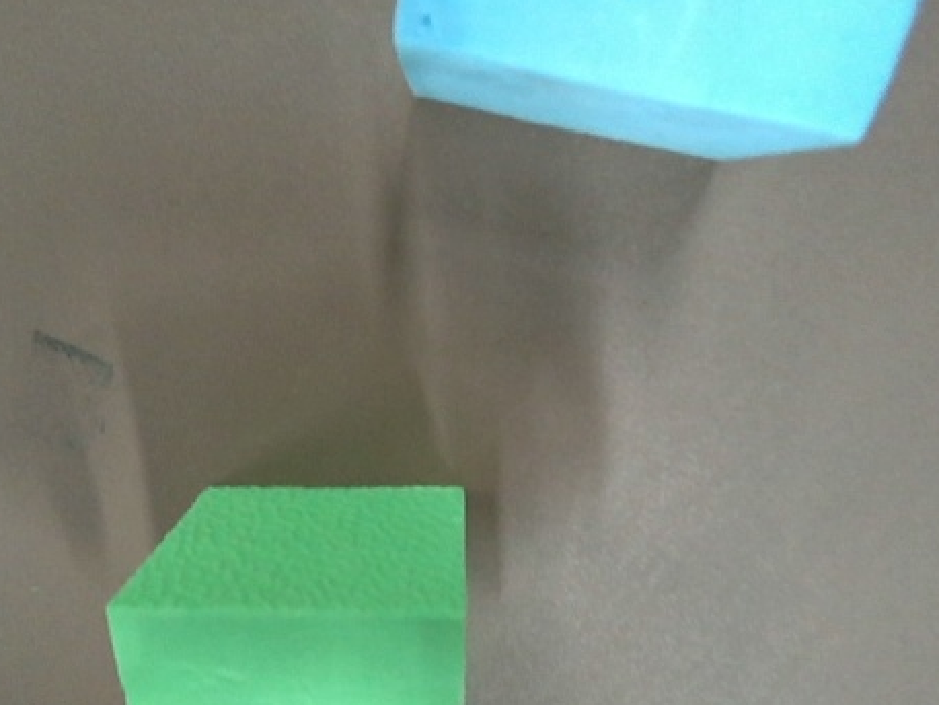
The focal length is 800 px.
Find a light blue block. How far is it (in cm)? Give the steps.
Location: (718, 60)
Opposite edges: (399, 59), (898, 59)
Size in the image = 898 - 399 = 499 px
Physical size ≈ 6.2 cm
Distance = focal length * physical size / size in the image = 800 * 6.2 / 499 = 9.9 cm
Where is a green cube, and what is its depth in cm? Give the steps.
Location: (290, 632)
Opposite edges: (128, 699), (463, 699)
Size in the image = 463 - 128 = 335 px
Physical size ≈ 5.6 cm
Distance = focal length * physical size / size in the image = 800 * 5.6 / 335 = 13.4 cm
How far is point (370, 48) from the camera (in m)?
0.15
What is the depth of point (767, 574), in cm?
17.6
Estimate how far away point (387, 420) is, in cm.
17.6
